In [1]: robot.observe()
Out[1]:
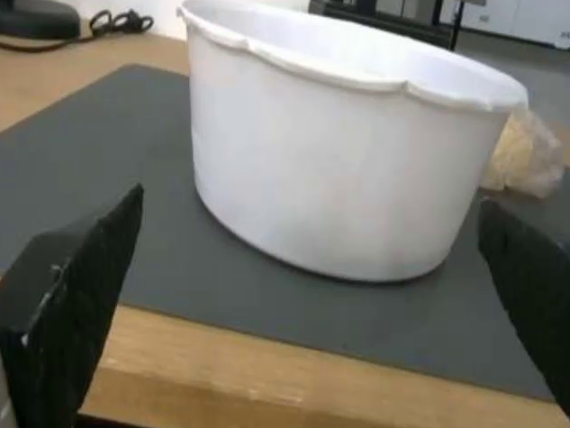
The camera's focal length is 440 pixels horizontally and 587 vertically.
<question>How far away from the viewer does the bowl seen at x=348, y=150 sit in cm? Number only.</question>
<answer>21.9</answer>
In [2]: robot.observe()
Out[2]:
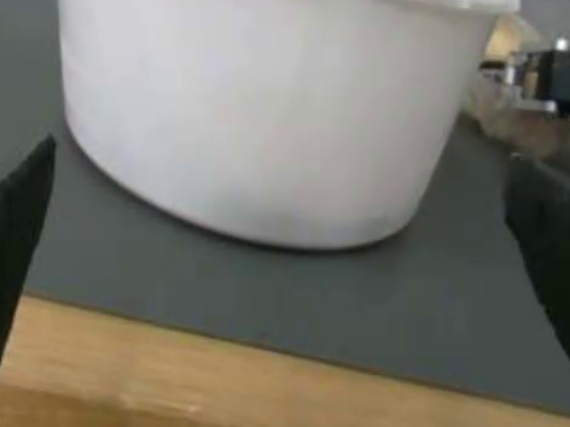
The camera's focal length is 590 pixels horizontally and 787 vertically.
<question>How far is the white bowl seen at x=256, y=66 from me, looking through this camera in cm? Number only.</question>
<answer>20.8</answer>
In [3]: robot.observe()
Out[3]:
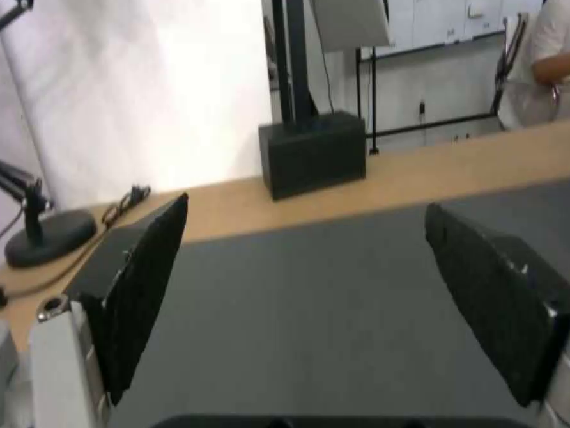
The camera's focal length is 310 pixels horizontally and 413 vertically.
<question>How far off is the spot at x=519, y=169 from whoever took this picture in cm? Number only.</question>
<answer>59.5</answer>
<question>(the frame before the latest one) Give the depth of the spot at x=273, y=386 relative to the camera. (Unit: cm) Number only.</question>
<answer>20.5</answer>
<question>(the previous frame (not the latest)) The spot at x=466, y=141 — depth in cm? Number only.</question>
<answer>44.0</answer>
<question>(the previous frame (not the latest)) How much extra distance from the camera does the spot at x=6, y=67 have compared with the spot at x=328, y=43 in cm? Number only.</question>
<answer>12.7</answer>
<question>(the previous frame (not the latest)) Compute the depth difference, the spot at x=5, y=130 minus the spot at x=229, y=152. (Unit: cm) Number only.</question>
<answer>5.0</answer>
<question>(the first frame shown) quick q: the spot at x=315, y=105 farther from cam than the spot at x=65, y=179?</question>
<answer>No</answer>
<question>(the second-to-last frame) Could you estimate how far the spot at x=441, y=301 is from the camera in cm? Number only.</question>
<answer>26.3</answer>
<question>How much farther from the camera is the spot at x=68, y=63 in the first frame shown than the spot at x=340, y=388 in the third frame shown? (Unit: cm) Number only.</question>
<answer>25.3</answer>
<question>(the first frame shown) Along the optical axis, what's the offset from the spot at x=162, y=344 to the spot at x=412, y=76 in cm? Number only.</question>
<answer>15.5</answer>
